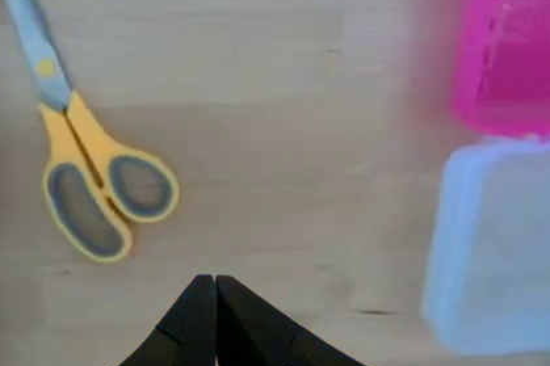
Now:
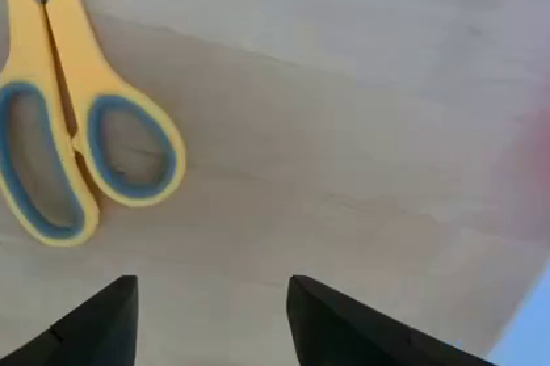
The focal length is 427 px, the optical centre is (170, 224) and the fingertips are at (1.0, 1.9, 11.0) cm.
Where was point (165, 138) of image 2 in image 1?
[161, 173]
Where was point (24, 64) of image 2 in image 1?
[61, 153]
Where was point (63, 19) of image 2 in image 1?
[79, 119]
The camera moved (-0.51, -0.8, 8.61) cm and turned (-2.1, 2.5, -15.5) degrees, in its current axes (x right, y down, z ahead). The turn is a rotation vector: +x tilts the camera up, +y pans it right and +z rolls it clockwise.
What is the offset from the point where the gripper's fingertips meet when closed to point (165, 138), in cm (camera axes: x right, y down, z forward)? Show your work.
In image 1: (161, 173)
Lens distortion: small
With the camera's turn undone = (161, 173) rotated by (2.1, -2.5, 15.5) degrees = (159, 154)
Disparity in y = 154 - 138 = 16 px
Pixels from centre = 154 - 224 = -70 px
Depth = (focal length * move down - pixels from centre * move ahead) / disparity = (427 * (-0.8) - (-70) * 8.61) / 16 = (-341.6 - (-602.7)) / 16 = 261.1 / 16 = 16.3 cm
Right of the camera = (x - centre x) * depth / focal length = (165 - 170) * 16.3 / 427 = -0.2 cm
Down from the camera = (y - centre y) * depth / focal length = (138 - 224) * 16.3 / 427 = -3.3 cm
Offset = (right, down, depth) - fingertips = (-0.2, -3.3, 16.3) - (1.0, 1.9, 11.0) = (-1.2, -5.2, 5.3) cm
Would the fingertips close on that exact spot? no
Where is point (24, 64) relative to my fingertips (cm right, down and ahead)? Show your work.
In image 1: (61, 153)
Lens distortion: small
With the camera's turn undone = (61, 153) rotated by (2.1, -2.5, 15.5) degrees = (66, 106)
Disparity in x = 66 - 24 = 42 px
Pixels from centre = 66 - 170 = -104 px
Depth = (focal length * move right - pixels from centre * move ahead) / disparity = (427 * (-0.51) - (-104) * 8.61) / 42 = (-217.77 - (-895.44)) / 42 = 677.67 / 42 = 16.1 cm
Right of the camera = (x - centre x) * depth / focal length = (24 - 170) * 16.1 / 427 = -5.5 cm
Down from the camera = (y - centre y) * depth / focal length = (64 - 224) * 16.1 / 427 = -6.0 cm
Offset = (right, down, depth) - fingertips = (-5.5, -6.0, 16.1) - (1.0, 1.9, 11.0) = (-6.5, -7.9, 5.1) cm
Would the fingertips close on that exact spot? no
